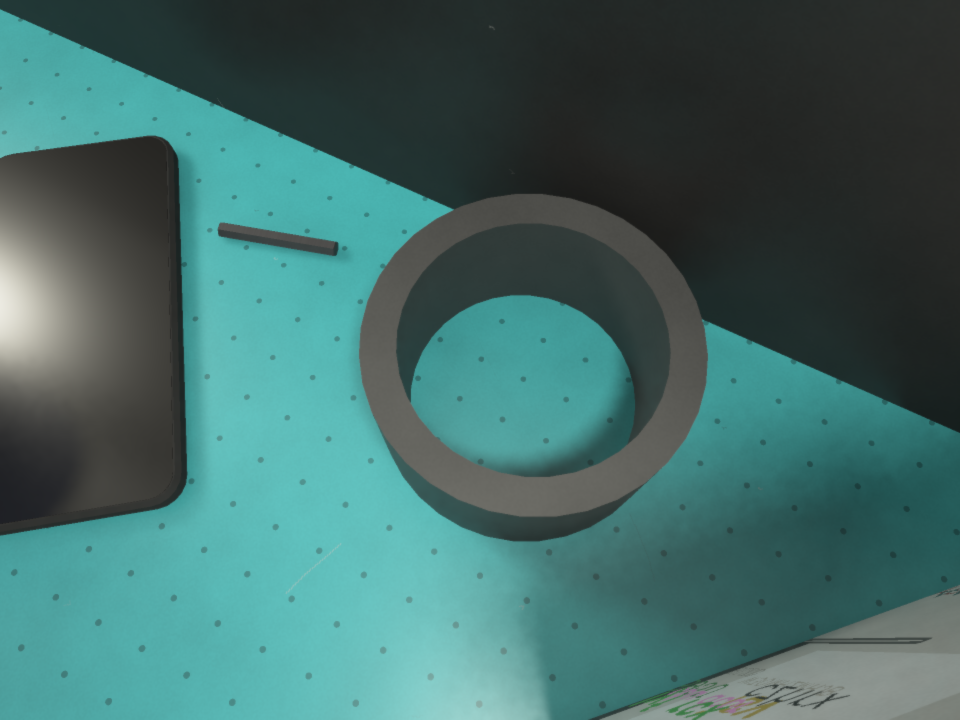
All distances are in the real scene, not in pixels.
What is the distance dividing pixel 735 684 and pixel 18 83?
0.34 m

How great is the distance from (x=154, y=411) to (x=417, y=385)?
3.36 inches

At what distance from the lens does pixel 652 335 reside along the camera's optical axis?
218 mm

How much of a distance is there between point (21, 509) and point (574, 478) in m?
0.17

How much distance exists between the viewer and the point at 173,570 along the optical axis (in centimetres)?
22.6

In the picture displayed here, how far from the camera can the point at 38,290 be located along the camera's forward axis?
9.88 inches

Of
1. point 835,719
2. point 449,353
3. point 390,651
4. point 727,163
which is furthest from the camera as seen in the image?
point 449,353

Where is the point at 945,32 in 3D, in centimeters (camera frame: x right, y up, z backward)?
(8.5, 6.0, -13.3)

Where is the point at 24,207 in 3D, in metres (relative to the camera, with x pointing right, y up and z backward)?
(-0.164, 0.055, -0.263)

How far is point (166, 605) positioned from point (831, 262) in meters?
0.22

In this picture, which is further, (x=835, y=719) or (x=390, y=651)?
(x=390, y=651)

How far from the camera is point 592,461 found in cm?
23.9

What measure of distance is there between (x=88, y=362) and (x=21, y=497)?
0.152 feet

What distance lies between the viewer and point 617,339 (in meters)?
0.25

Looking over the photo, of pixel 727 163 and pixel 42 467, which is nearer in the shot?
pixel 727 163

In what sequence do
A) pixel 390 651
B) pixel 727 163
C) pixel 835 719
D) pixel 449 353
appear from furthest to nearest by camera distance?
pixel 449 353 → pixel 390 651 → pixel 727 163 → pixel 835 719

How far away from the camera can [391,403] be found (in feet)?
0.64

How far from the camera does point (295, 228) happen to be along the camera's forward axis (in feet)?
0.89

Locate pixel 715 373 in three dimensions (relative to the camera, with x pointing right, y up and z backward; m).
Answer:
(0.081, -0.005, -0.250)

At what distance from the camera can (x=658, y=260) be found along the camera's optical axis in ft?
0.69

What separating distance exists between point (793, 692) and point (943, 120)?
12.2 cm

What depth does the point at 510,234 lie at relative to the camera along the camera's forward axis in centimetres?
22.1

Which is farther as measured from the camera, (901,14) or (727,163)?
(727,163)
